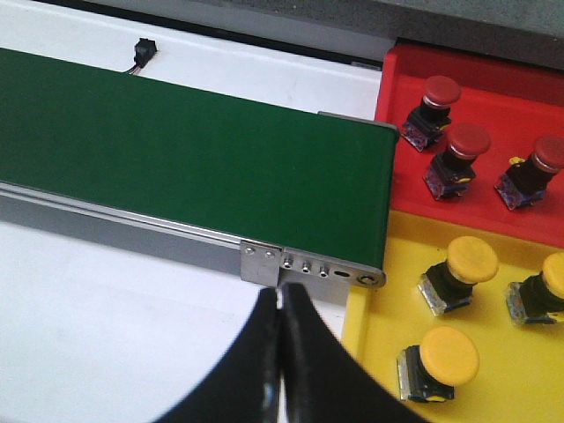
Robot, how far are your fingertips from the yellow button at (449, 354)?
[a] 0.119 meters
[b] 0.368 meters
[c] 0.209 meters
[c] 0.209 meters

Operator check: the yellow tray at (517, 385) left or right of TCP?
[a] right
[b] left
[a] right

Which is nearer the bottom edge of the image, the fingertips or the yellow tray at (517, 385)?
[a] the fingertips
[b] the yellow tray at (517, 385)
[b] the yellow tray at (517, 385)

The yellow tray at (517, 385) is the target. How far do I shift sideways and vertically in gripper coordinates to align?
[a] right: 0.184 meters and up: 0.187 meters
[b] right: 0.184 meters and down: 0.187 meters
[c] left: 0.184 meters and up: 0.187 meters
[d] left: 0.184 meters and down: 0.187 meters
[b] right: 0.184 meters and down: 0.187 meters

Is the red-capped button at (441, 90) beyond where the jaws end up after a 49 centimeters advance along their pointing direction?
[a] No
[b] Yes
[a] No

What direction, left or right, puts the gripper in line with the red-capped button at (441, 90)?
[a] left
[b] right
[b] right

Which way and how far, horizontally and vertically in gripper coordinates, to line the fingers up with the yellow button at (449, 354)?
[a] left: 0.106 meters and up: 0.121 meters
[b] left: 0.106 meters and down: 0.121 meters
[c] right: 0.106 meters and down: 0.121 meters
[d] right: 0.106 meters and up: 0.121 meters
[c] right: 0.106 meters and down: 0.121 meters

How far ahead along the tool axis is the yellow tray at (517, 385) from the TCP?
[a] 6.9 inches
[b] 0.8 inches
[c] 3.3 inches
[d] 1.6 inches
[a] 6.9 inches

